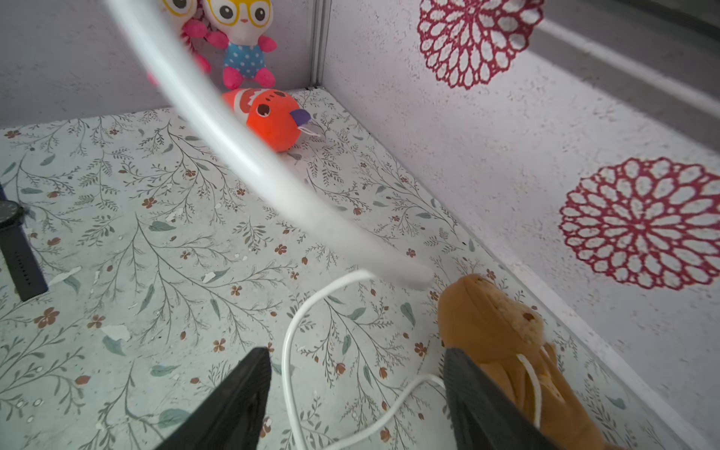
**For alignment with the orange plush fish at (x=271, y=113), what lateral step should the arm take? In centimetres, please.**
15.1 centimetres left

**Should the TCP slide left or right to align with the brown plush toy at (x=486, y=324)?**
Right

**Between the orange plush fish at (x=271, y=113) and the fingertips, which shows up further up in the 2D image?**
The orange plush fish at (x=271, y=113)

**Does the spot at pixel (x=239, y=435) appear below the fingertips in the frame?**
Yes

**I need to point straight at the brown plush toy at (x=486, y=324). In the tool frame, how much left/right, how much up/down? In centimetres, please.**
14.3 centimetres right, 13.5 centimetres down

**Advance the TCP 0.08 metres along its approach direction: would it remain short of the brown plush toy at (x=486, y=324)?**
Yes

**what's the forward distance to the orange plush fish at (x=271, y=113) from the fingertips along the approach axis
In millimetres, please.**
Approximately 397 millimetres

